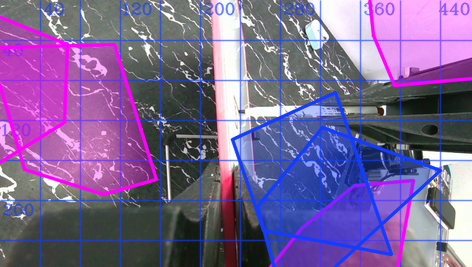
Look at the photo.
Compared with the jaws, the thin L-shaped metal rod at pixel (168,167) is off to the left.
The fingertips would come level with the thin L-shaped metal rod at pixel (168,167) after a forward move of 11.2 cm.
